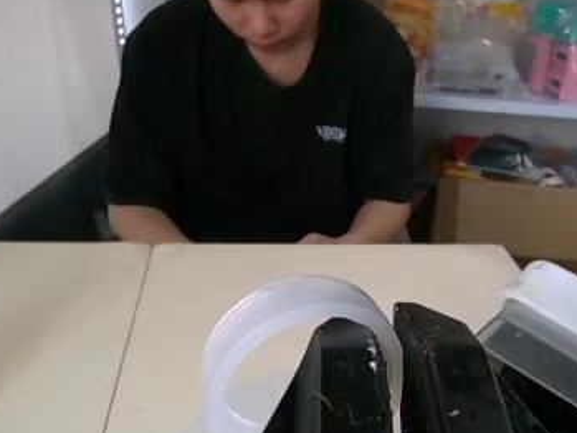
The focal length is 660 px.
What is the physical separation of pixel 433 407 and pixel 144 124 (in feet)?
3.080

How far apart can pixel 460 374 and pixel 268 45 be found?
33.92 inches

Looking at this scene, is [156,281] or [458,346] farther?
[156,281]

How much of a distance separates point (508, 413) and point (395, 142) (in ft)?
3.227

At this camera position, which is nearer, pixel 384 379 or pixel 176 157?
pixel 384 379

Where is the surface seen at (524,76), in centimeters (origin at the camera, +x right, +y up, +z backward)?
(60.7, 35.9, -166.7)

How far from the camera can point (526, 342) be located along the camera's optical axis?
0.139 metres

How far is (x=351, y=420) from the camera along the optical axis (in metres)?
0.067

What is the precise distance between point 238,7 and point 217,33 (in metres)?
0.126

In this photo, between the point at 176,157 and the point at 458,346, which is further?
the point at 176,157

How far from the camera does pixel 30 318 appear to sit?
57.6 cm

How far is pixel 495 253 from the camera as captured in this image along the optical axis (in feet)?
2.401

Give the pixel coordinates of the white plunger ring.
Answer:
(273, 356)

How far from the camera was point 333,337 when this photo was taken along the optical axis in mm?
82

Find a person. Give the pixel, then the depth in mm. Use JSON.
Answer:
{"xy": [263, 88], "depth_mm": 961}

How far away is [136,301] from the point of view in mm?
609

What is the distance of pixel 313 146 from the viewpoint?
1.008 metres

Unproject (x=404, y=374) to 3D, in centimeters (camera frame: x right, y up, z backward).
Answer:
(1.5, -2.1, -8.4)

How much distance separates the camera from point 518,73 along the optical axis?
1.653m
